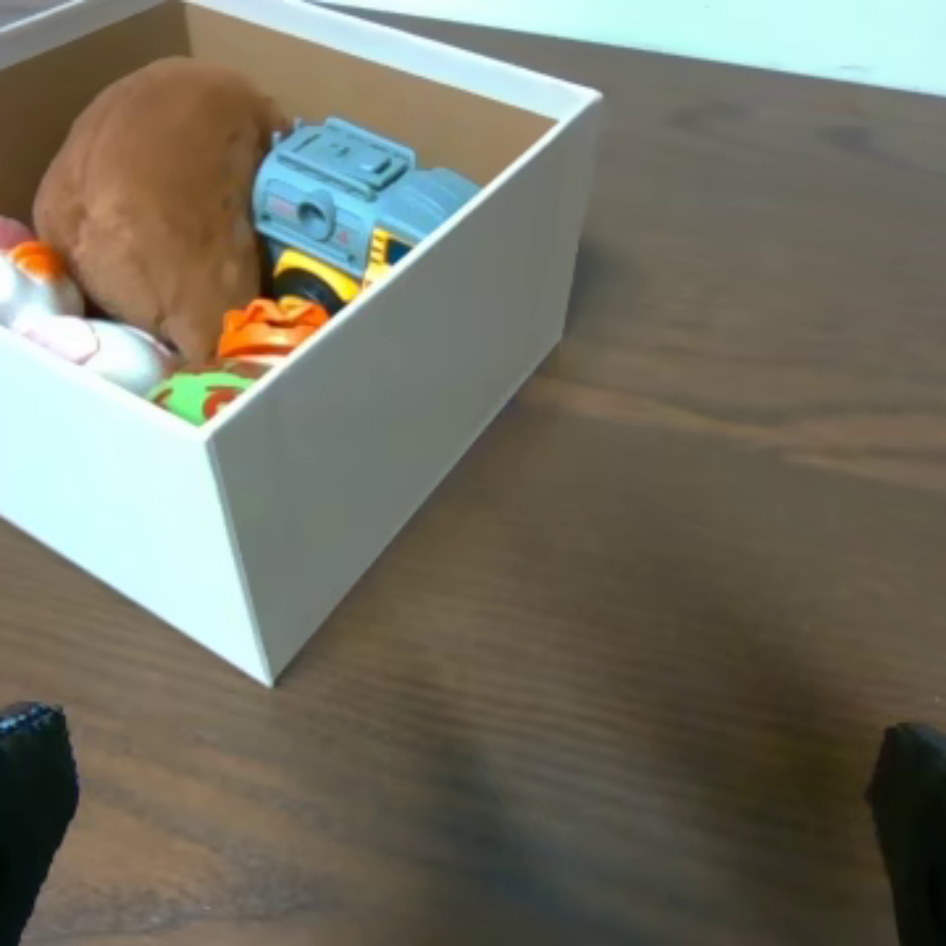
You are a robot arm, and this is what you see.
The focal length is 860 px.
### How far am I from the container at x=371, y=424, measured at the fingertips? Report lengths in m.
0.140 metres

